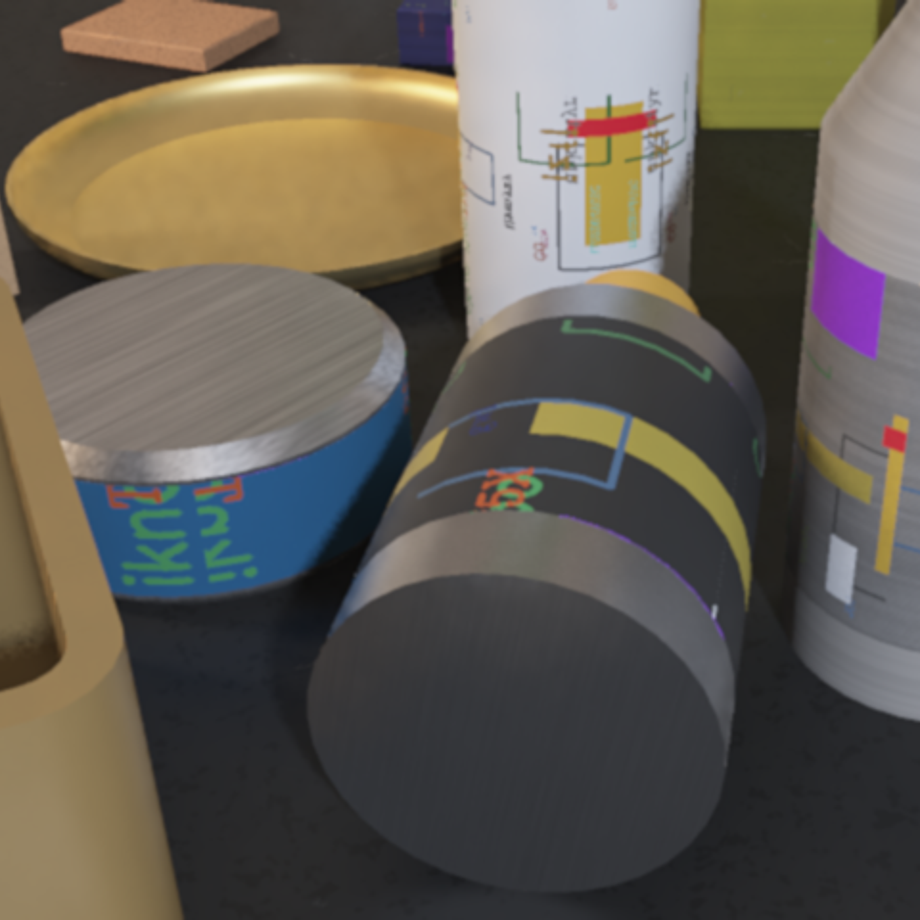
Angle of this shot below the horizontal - 33 deg
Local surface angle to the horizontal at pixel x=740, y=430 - 61 deg
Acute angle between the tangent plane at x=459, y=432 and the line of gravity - 57 deg
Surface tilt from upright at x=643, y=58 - 0 deg
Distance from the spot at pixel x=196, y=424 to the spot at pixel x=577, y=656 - 11 centimetres
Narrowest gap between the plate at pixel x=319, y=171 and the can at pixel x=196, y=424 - 3 centimetres
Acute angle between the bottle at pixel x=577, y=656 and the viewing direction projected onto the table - 15 deg
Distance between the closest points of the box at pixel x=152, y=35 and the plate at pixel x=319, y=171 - 5 centimetres
